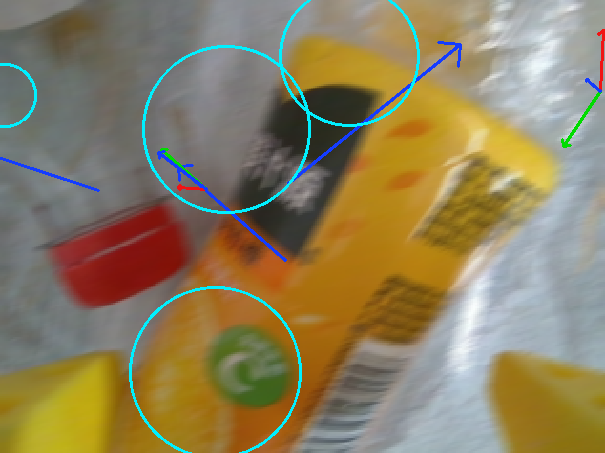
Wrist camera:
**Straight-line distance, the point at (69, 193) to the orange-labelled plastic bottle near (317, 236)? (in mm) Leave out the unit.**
103

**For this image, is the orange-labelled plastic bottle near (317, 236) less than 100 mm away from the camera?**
Yes.

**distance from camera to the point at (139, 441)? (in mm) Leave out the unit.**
80

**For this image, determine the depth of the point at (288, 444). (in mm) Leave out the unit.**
78

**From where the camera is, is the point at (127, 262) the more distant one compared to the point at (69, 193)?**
No.

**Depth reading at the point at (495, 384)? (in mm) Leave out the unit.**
90

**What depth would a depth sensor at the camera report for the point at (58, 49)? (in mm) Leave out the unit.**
121

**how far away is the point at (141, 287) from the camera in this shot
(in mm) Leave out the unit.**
93

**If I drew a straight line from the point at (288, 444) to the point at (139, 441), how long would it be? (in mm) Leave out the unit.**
31

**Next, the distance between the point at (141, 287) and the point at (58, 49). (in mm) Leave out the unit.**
83

